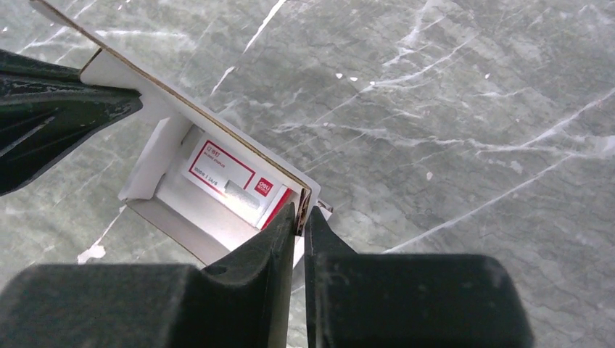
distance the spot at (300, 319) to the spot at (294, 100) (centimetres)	15.9
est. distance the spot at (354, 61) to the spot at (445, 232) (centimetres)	13.3
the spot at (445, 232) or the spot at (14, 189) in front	spot at (14, 189)
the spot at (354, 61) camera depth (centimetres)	22.1
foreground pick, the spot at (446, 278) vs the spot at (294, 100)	spot at (446, 278)
